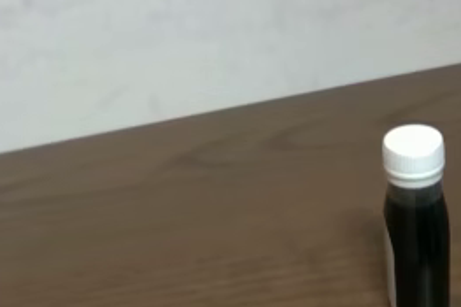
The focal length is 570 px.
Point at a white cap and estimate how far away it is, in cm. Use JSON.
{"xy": [414, 141], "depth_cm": 27.8}
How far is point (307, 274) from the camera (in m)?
0.38
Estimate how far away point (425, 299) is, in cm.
30.9
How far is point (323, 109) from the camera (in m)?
0.58
